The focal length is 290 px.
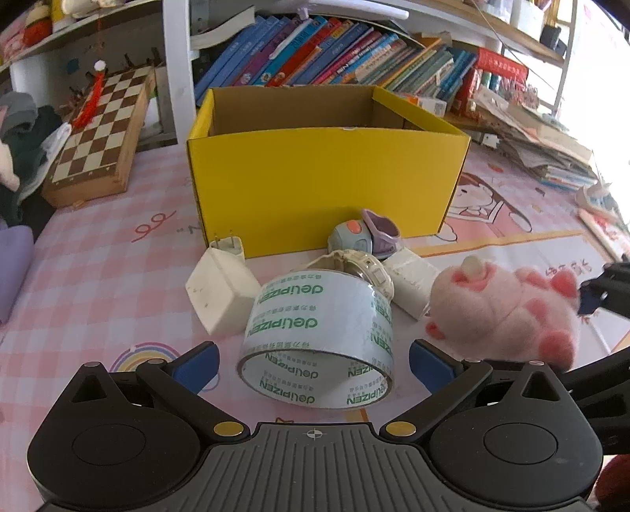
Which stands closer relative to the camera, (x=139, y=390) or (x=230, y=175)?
(x=139, y=390)

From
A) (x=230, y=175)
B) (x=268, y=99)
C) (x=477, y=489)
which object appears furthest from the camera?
(x=268, y=99)

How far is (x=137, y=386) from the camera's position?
0.079 m

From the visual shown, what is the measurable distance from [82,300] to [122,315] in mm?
58

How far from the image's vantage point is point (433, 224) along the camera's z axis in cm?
29.6

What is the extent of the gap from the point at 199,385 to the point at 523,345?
0.156 metres

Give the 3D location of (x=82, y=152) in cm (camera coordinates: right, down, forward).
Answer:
(-34.9, -17.7, 30.7)

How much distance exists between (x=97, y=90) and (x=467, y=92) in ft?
2.642

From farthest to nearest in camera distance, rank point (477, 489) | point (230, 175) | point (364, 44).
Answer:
point (364, 44) → point (230, 175) → point (477, 489)

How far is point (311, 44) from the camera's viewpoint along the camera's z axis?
1.489ft

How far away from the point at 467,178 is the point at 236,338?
1.434 feet

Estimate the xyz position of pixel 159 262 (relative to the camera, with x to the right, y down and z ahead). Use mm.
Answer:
(-151, -8, 255)

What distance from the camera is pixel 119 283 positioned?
0.766 ft

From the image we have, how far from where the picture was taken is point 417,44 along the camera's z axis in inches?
18.69

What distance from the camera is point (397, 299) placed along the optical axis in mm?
228

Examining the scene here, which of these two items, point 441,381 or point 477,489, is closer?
point 477,489

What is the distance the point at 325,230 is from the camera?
0.858ft

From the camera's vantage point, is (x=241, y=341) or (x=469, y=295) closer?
(x=469, y=295)

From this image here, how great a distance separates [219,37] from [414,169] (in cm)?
43.3

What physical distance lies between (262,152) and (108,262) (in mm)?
200

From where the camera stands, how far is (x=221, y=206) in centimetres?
21.8

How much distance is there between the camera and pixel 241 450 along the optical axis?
52mm

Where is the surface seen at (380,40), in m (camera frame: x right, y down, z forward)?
(0.133, -0.477, 0.459)
